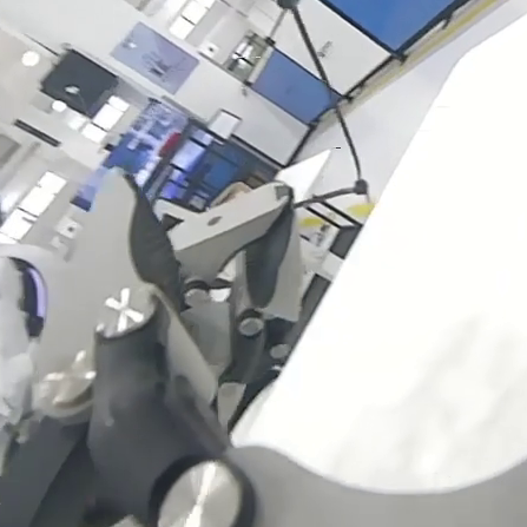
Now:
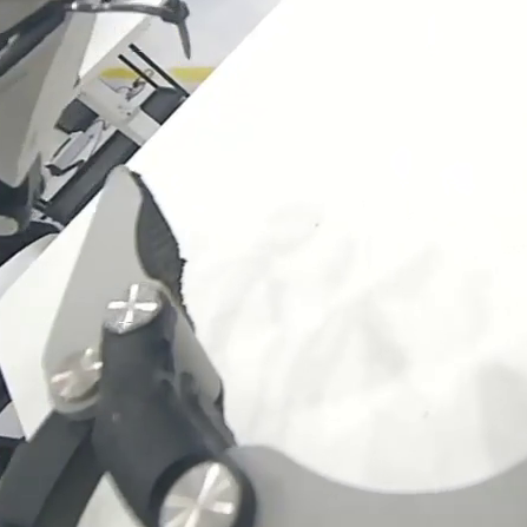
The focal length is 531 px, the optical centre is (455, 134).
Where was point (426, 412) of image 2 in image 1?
out of view
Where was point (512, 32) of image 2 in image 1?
out of view
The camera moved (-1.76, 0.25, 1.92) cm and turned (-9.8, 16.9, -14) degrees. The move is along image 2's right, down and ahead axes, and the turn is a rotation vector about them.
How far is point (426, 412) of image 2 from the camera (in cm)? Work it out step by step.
In image 1: out of view, so can't triangulate
Depth by eye ≈ 21.0 cm
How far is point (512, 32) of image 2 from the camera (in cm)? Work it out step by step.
In image 1: out of view, so can't triangulate
Depth by eye ≈ 34.4 cm
